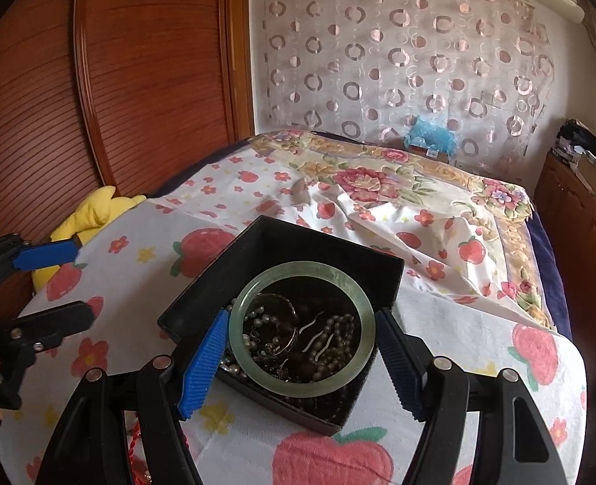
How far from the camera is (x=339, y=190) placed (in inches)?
32.41

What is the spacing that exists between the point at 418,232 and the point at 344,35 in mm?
1599

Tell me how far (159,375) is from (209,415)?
11.3cm

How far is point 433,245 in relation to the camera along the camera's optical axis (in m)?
0.660

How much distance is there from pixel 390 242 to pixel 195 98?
964 mm

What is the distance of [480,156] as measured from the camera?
4.656 feet

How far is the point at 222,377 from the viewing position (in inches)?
5.46

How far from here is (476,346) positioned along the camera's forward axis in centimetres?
16.7

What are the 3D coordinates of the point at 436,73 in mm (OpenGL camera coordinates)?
(951, 1177, -1261)

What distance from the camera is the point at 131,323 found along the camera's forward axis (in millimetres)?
196

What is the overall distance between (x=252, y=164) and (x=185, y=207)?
41.3 cm

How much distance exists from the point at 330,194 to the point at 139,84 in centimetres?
80.8

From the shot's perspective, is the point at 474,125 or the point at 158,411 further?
the point at 474,125

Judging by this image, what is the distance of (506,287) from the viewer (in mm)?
525

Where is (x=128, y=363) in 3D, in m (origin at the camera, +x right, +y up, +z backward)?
(-0.148, -0.104, -0.164)

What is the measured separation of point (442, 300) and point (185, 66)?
3.723 ft

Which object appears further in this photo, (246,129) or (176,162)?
(246,129)

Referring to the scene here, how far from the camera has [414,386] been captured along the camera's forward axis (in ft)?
0.216

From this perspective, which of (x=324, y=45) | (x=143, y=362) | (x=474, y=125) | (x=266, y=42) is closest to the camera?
(x=143, y=362)

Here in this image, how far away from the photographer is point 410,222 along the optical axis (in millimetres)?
736

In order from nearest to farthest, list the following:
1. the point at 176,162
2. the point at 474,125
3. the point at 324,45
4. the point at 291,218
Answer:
the point at 291,218 < the point at 176,162 < the point at 474,125 < the point at 324,45

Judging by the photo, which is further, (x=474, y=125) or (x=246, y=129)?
(x=246, y=129)

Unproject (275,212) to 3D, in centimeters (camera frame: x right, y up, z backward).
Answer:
(-5.9, 7.8, -65.3)
